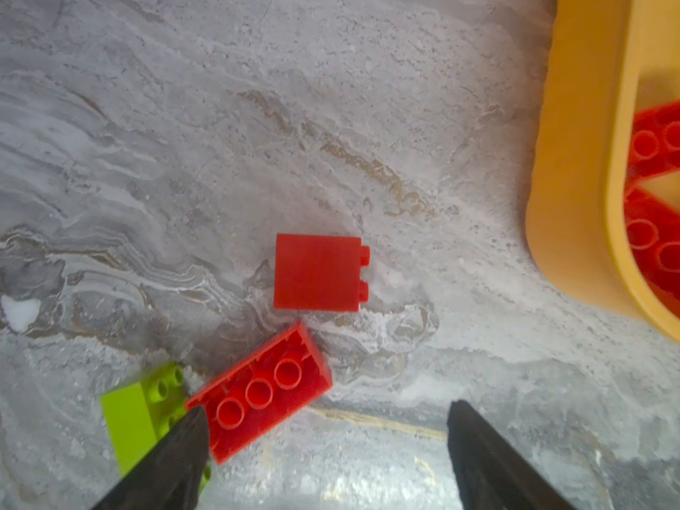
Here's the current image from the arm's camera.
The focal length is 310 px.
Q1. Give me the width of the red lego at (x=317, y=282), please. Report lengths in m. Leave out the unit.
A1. 0.038

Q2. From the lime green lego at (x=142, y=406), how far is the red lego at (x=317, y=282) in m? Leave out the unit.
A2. 0.091

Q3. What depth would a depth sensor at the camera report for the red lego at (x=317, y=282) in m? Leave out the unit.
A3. 0.137

